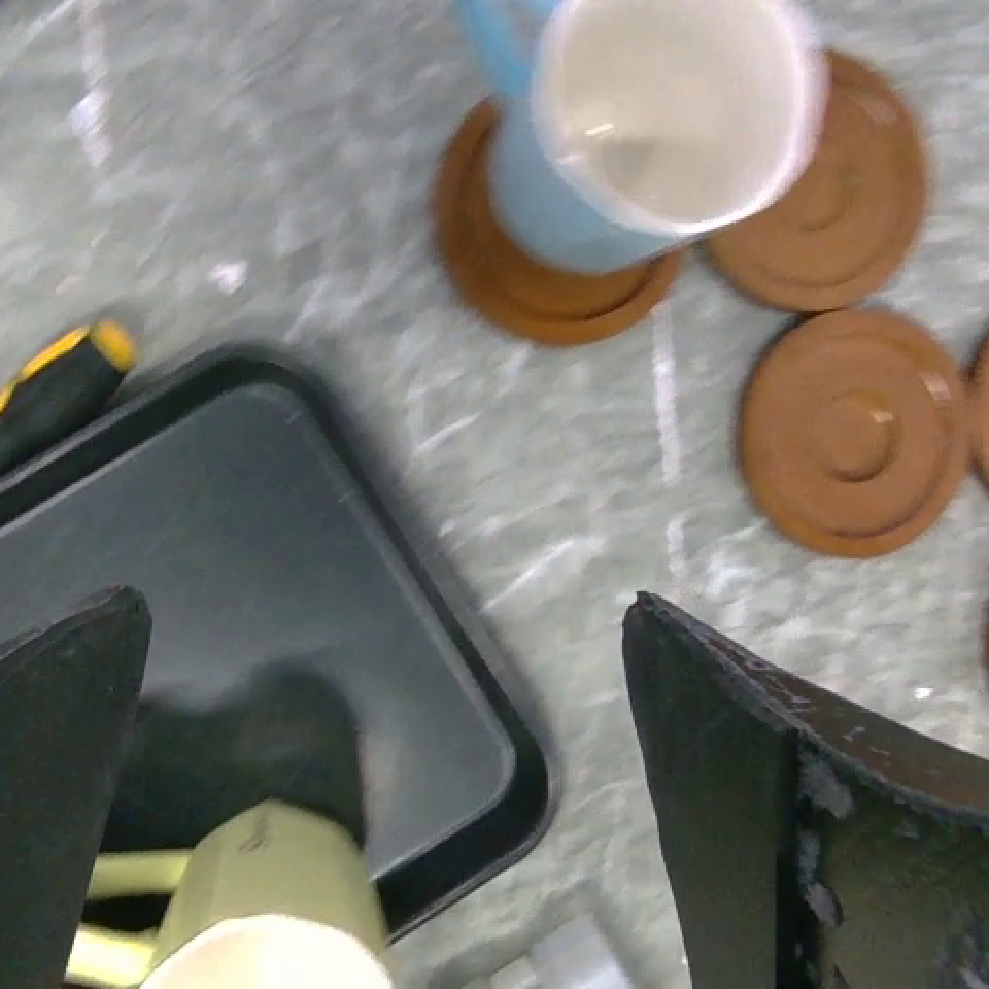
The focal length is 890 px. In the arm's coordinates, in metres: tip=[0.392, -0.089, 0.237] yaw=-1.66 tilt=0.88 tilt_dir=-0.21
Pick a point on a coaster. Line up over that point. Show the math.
Coaster: pixel (816, 248)
Going straight down, the gripper lands at: (328, 530)
Error right in the picture ~ 0.206 m
Error up in the picture ~ 0.122 m
Picture right, in the arm's axes = (cos(yaw), sin(yaw)) = (cos(-1.66), sin(-1.66)) = (-0.089, -0.996)
Picture up, in the arm's axes = (-sin(yaw), cos(yaw)) = (0.996, -0.089)
Move = error right * picture right + error up * picture up = 0.206 * (-0.089, -0.996) + 0.122 * (0.996, -0.089) = (0.103, -0.216) m
New position = tip + move = (0.392, -0.089) + (0.103, -0.216) = (0.495, -0.305) m
Length of the move = sqrt(0.103**2 + (-0.216)**2) = 0.239 m
Lined up to begin with (within 0.02 m)? 0.239 >= 0.02, so no
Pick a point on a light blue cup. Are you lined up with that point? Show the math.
Light blue cup: pixel (660, 93)
Going straight down, the gripper lands at: (328, 530)
Error right in the picture ~ 0.088 m
Error up in the picture ~ 0.131 m
Picture right, in the arm's axes = (cos(yaw), sin(yaw)) = (cos(-1.66), sin(-1.66)) = (-0.089, -0.996)
Picture up, in the arm's axes = (-sin(yaw), cos(yaw)) = (0.996, -0.089)
Move = error right * picture right + error up * picture up = 0.088 * (-0.089, -0.996) + 0.131 * (0.996, -0.089) = (0.123, -0.099) m
New position = tip + move = (0.392, -0.089) + (0.123, -0.099) = (0.515, -0.188) m
Length of the move = sqrt(0.123**2 + (-0.099)**2) = 0.158 m
Lined up (within 0.02 m)? 0.158 >= 0.02, so no
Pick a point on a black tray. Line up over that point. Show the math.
Black tray: pixel (211, 499)
Going straight down, the gripper lands at: (328, 530)
Error right in the picture ~ -0.047 m
Error up in the picture ~ 0.012 m
Picture right, in the arm's axes = (cos(yaw), sin(yaw)) = (cos(-1.66), sin(-1.66)) = (-0.089, -0.996)
Picture up, in the arm's axes = (-sin(yaw), cos(yaw)) = (0.996, -0.089)
Move = error right * picture right + error up * picture up = -0.047 * (-0.089, -0.996) + 0.012 * (0.996, -0.089) = (0.016, 0.046) m
New position = tip + move = (0.392, -0.089) + (0.016, 0.046) = (0.408, -0.043) m
Length of the move = sqrt(0.016**2 + 0.046**2) = 0.049 m
Lined up to begin with (within 0.02 m)? 0.049 >= 0.02, so no
